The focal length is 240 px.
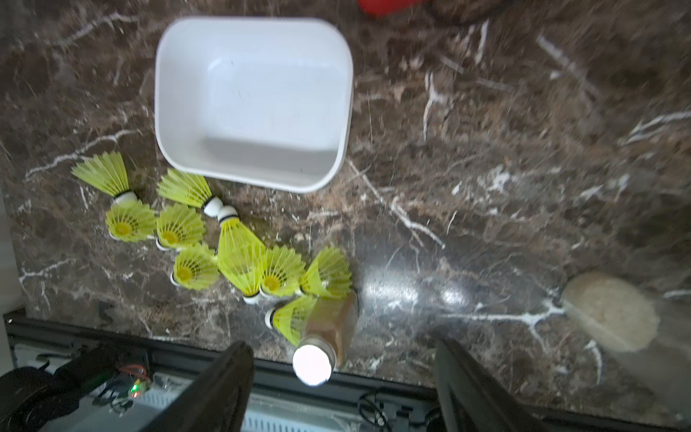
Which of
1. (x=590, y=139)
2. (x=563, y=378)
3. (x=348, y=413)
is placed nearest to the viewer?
(x=590, y=139)

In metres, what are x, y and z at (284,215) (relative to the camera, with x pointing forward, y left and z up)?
(0.352, 0.087, -0.001)

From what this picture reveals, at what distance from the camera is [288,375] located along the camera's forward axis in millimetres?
384

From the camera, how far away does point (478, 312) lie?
307 mm

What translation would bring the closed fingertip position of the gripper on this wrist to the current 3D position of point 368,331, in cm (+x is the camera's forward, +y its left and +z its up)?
(24.9, -3.4, -10.4)

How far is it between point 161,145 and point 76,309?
43.8 cm

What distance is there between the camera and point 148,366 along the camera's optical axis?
44.0 centimetres

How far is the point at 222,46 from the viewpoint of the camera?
30.4cm

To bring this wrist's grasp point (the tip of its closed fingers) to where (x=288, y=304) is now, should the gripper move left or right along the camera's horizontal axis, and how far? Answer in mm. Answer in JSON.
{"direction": "left", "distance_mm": 86}

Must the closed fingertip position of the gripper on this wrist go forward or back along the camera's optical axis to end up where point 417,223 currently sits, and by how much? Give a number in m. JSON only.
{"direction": "forward", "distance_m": 0.214}

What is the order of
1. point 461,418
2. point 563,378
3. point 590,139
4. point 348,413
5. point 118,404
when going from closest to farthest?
1. point 461,418
2. point 590,139
3. point 563,378
4. point 348,413
5. point 118,404

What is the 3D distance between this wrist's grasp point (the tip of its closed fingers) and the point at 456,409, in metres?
0.041

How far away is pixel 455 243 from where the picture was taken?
0.302 meters

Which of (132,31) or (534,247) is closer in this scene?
(534,247)

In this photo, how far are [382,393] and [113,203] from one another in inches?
20.82

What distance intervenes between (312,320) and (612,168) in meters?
0.358

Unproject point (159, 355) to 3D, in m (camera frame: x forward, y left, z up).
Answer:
(0.443, 0.340, -0.241)

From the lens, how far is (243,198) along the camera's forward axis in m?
0.364

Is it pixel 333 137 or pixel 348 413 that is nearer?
pixel 333 137

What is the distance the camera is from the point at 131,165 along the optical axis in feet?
1.320

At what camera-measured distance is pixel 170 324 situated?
429mm

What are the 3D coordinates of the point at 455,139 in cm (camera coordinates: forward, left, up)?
(28.7, -13.2, 8.4)

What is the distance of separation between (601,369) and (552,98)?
0.982 ft

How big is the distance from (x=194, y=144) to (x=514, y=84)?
0.410 metres

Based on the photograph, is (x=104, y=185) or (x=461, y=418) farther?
(x=104, y=185)

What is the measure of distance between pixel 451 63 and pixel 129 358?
2.251 feet

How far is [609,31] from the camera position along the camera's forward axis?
24.3 cm
